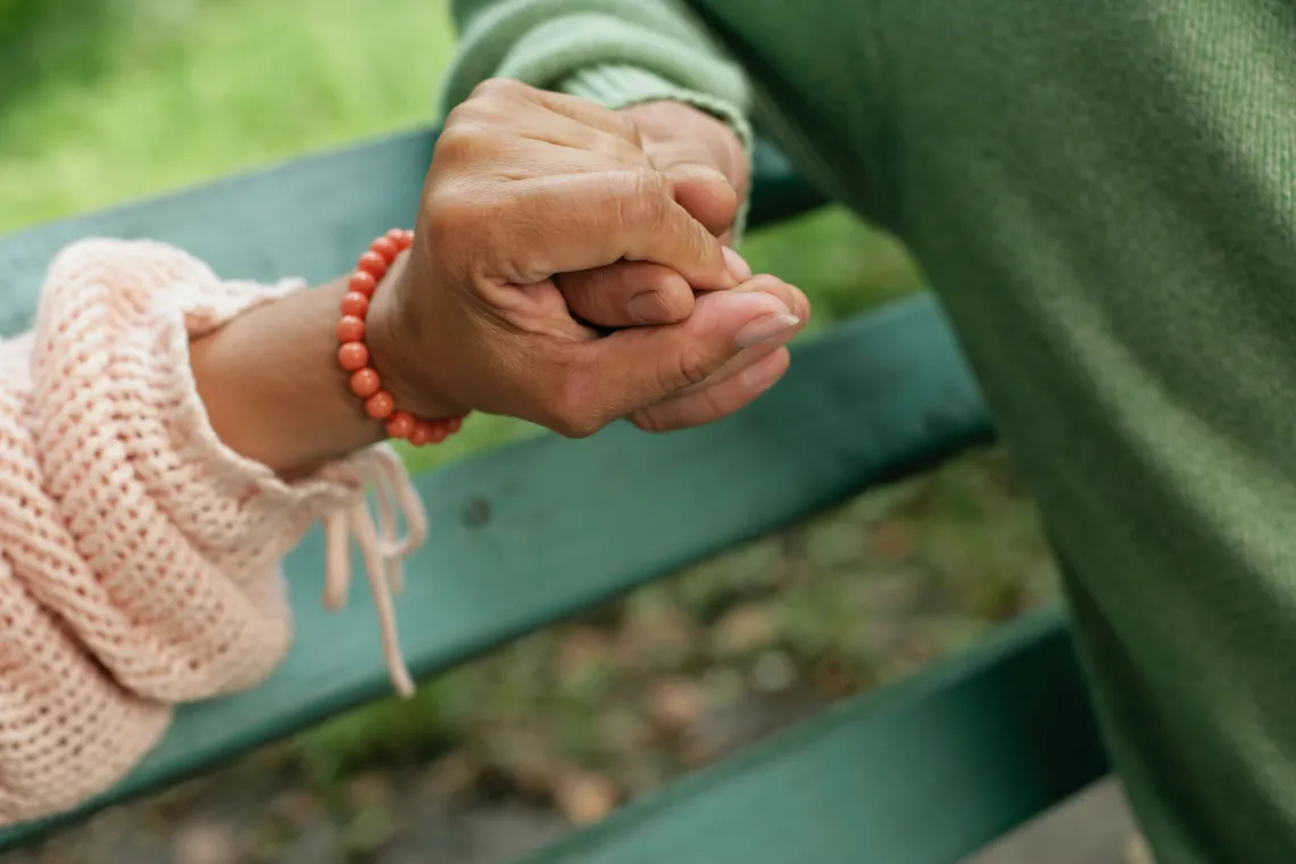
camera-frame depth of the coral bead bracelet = 50.8 cm.
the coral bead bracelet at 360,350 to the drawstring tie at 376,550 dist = 9.3 cm.
